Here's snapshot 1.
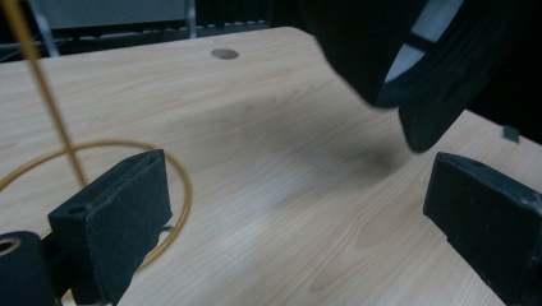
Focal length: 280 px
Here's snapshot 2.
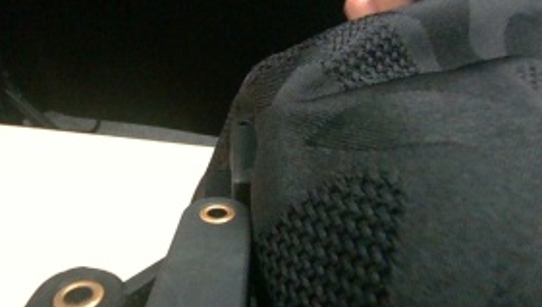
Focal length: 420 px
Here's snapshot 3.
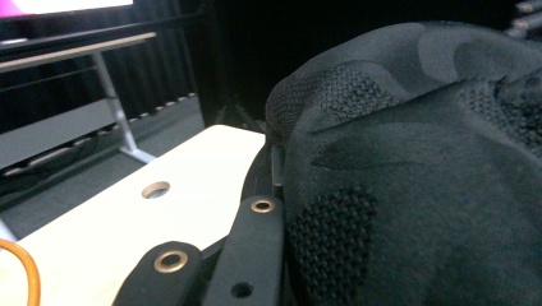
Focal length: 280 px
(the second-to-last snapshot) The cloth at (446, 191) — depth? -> 0.06m
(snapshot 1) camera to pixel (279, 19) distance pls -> 1.44m
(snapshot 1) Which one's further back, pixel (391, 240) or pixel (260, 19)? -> pixel (260, 19)
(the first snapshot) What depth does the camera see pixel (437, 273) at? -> 0.22m
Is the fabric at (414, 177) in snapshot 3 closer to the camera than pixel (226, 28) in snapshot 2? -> yes
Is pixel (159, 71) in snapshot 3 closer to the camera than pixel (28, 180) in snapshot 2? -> no
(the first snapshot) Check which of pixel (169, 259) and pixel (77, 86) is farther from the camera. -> pixel (77, 86)
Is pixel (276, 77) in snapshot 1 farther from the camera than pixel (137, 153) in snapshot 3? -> no
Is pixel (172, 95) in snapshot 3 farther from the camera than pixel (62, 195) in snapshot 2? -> yes
